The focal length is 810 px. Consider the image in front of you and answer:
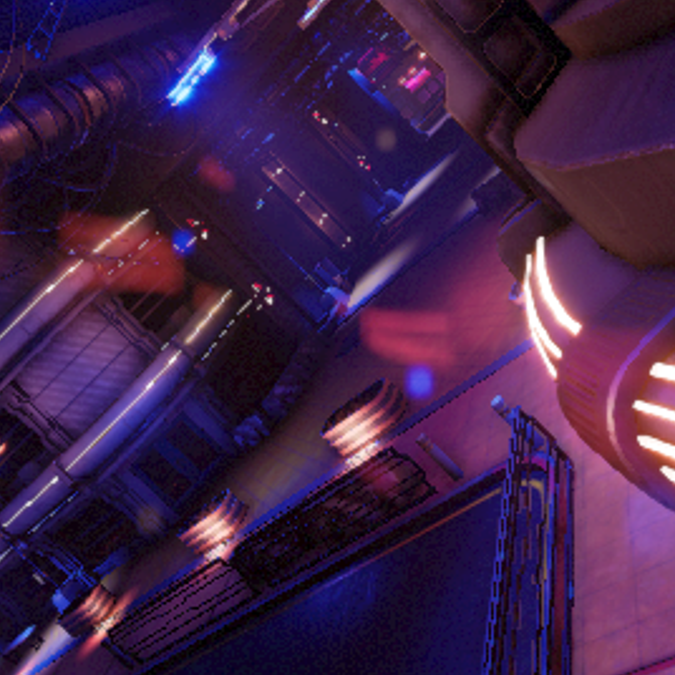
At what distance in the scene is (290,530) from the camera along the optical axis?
16679 millimetres

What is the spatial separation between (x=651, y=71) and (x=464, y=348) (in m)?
17.0

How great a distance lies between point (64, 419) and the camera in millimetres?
27779

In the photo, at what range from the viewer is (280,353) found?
3394 centimetres

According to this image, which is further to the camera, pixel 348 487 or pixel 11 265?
pixel 11 265

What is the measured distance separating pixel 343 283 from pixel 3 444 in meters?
16.0

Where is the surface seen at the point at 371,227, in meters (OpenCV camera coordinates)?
(1.78, -6.24, 45.46)

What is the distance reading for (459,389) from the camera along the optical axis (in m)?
18.1

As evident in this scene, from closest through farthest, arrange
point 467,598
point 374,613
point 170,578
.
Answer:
point 467,598
point 374,613
point 170,578

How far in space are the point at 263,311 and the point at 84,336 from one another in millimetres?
7944

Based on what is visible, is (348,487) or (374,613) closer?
(374,613)

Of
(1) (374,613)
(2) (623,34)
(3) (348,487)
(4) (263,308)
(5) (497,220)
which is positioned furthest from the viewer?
(4) (263,308)

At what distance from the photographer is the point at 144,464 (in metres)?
28.8

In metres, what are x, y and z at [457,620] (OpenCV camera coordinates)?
(1.69, 4.10, 12.06)

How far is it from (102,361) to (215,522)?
8185 mm

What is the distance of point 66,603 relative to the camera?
3020cm

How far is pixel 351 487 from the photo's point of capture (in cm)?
1623

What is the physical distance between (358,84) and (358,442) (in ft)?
139

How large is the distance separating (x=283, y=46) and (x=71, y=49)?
33.2ft

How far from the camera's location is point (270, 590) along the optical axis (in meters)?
17.7

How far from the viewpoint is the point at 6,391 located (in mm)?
27459

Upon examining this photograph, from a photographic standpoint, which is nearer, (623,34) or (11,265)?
(623,34)

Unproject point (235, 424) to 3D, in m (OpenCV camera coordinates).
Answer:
(-3.88, 3.19, 29.95)
